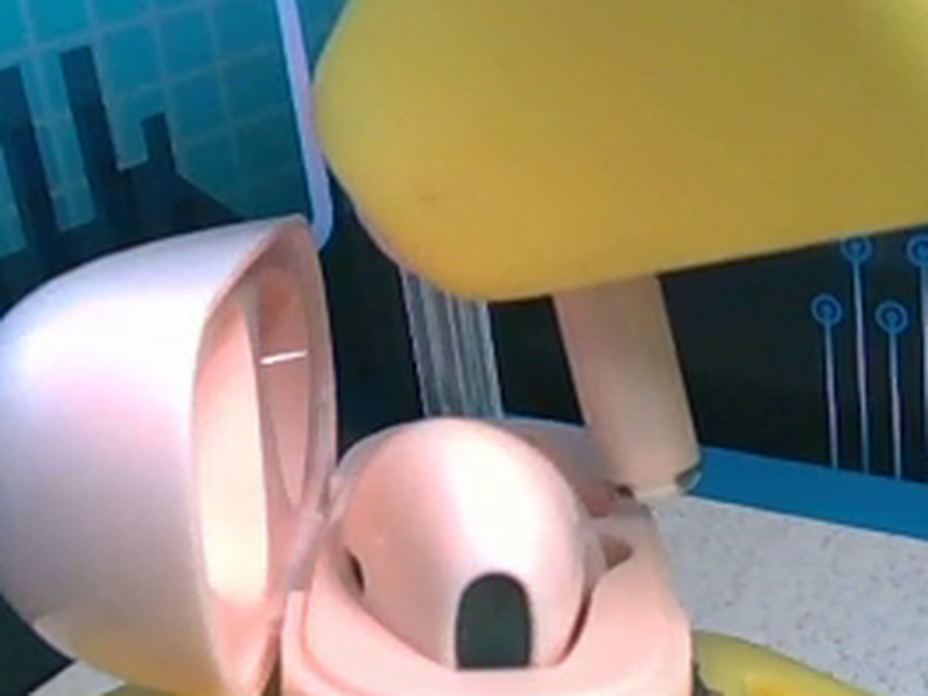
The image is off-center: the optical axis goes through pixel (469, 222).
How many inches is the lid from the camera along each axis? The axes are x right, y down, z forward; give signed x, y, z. (-0.6, 0.4, 2.3)
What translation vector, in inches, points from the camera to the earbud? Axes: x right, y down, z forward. (0.0, 0.6, 2.4)
